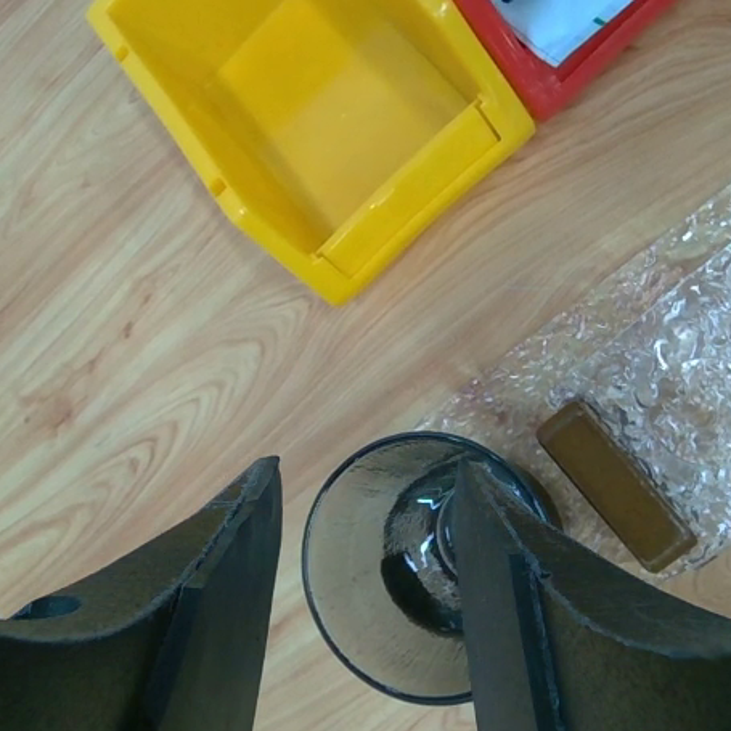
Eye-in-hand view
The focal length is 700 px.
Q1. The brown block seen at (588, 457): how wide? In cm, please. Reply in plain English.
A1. About 1.8 cm.

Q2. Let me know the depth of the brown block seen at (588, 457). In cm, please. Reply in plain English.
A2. Its depth is about 22.6 cm.

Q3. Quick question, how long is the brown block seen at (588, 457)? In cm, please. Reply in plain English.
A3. 5.8 cm end to end.

